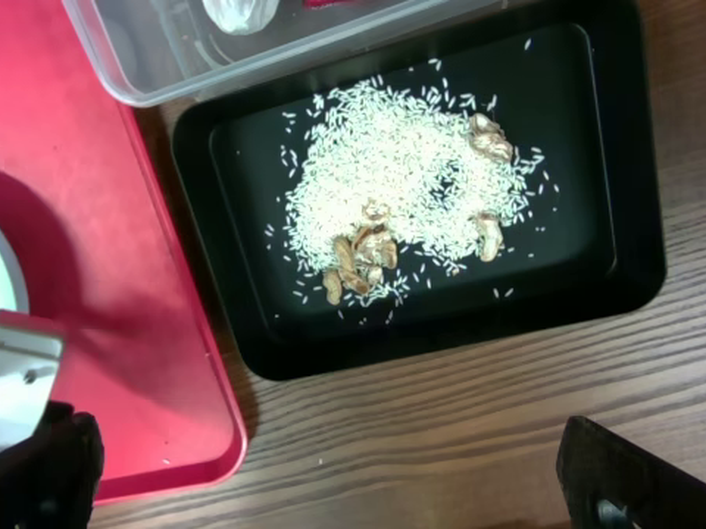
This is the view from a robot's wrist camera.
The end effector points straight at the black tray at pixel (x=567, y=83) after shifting 14.4 centimeters right and 5.1 centimeters up.
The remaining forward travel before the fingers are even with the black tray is 24.0 centimeters.
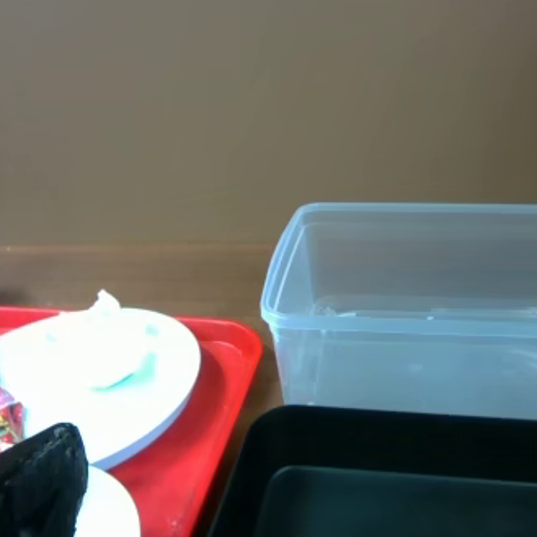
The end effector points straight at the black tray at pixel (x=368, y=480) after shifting 1.6 centimeters right and 18.0 centimeters down.
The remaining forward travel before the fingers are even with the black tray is 15.9 centimeters.
